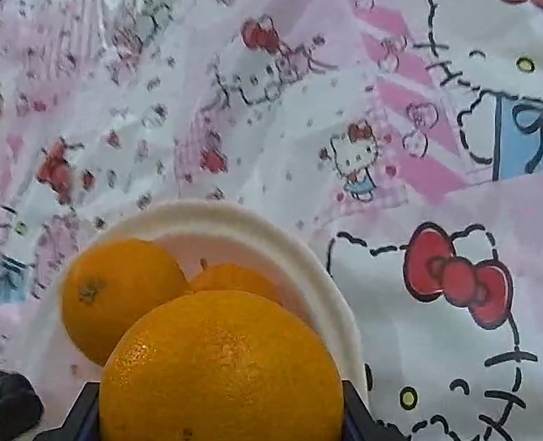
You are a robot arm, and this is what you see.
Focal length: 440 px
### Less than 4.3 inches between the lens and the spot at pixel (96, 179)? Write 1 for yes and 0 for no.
0

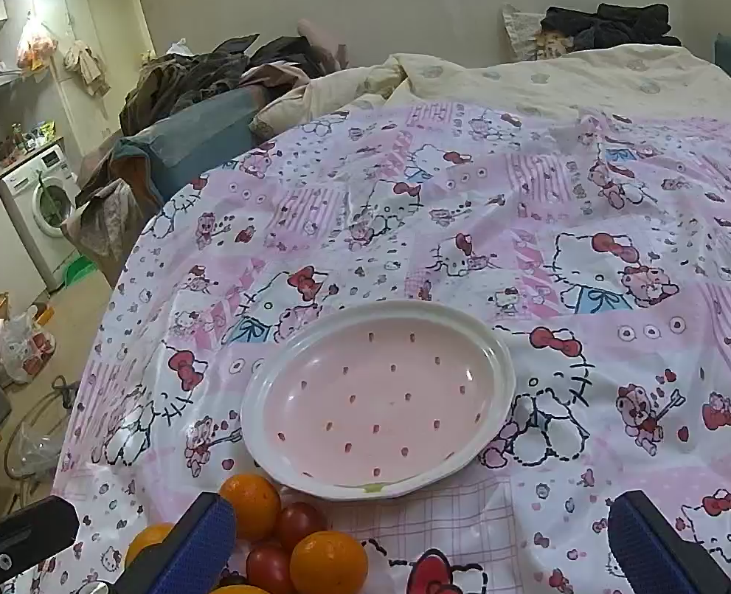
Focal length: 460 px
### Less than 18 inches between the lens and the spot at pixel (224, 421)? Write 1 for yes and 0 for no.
1

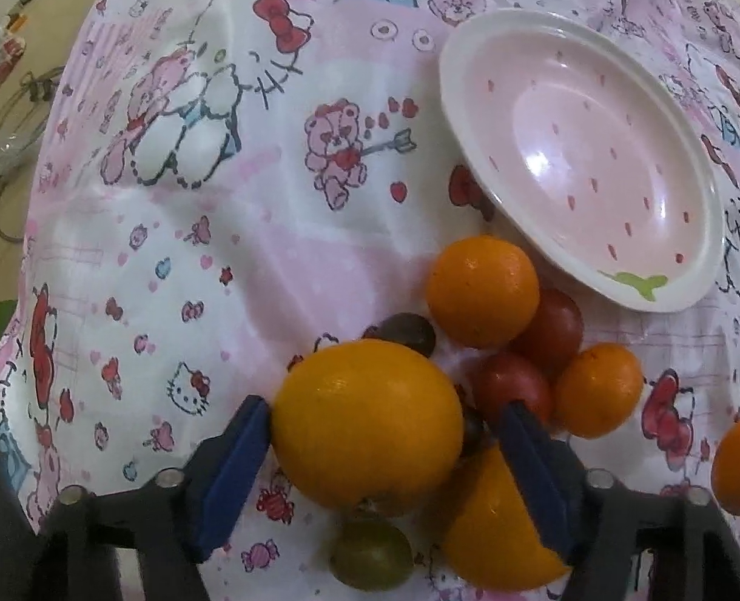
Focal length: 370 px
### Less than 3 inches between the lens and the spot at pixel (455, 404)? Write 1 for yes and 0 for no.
0

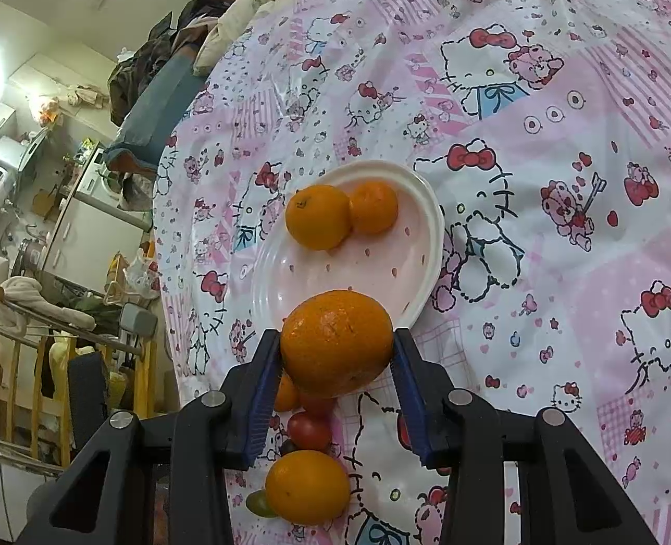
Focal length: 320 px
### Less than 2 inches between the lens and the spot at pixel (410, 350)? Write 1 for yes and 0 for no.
0

